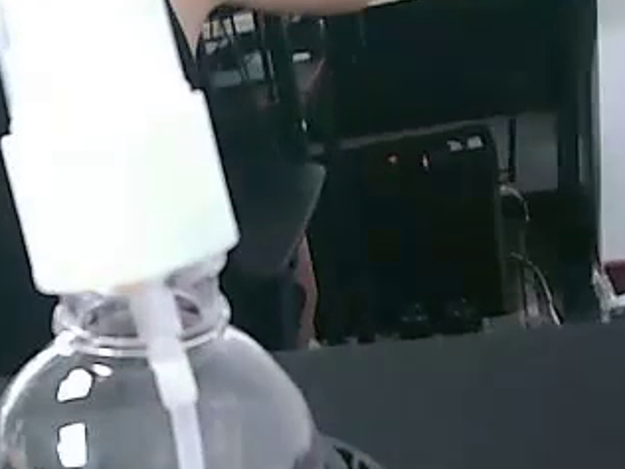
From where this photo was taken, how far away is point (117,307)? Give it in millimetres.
108
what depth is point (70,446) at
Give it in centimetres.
10.8
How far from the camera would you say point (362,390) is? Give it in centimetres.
39.4
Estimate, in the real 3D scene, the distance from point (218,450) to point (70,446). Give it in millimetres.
19
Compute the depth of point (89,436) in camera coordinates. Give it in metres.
0.108
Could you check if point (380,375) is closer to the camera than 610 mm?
Yep
